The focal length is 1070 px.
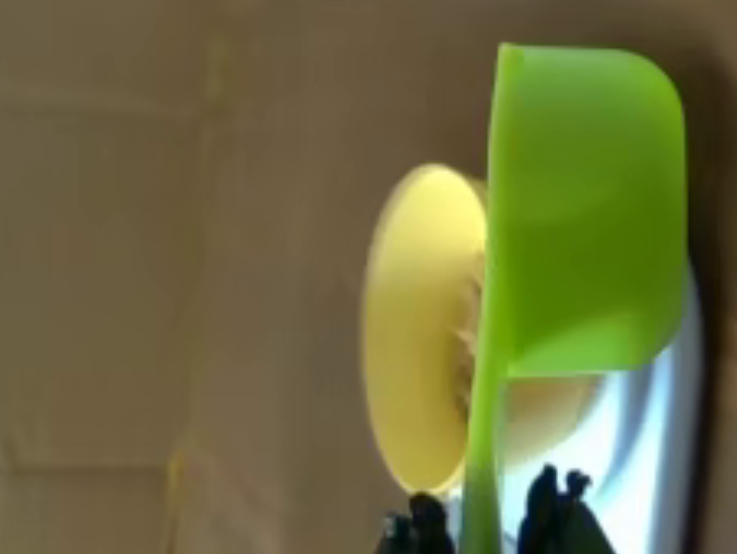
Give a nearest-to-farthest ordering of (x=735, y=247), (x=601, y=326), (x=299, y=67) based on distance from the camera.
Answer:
(x=601, y=326)
(x=735, y=247)
(x=299, y=67)

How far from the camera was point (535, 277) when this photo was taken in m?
0.118

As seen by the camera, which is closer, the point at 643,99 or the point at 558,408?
the point at 643,99

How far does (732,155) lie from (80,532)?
3.136 ft

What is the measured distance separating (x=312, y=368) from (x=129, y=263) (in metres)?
0.420

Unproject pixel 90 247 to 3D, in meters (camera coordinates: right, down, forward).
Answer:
(-0.282, -0.031, 1.121)

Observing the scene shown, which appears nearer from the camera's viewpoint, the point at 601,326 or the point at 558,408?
the point at 601,326

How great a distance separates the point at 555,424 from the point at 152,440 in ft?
2.842

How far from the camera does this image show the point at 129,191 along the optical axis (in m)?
1.126

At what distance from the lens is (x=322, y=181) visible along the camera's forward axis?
2.576ft

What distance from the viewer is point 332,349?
0.735 m

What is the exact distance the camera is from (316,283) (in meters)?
0.784

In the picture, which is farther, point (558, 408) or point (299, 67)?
point (299, 67)

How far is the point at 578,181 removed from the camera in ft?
0.394

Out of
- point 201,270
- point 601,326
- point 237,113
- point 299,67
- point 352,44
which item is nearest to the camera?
point 601,326

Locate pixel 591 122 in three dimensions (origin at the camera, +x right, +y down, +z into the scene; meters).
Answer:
(0.026, -0.018, 0.122)

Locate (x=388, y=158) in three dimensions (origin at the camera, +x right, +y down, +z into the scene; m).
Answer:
(0.014, -0.074, 0.665)

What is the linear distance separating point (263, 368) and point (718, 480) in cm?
57.3

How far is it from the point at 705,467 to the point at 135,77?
87.7 centimetres

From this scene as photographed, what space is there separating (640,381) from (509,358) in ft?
0.825

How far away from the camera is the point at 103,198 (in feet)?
3.668

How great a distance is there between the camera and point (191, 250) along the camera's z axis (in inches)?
45.43

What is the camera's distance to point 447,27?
0.591 metres
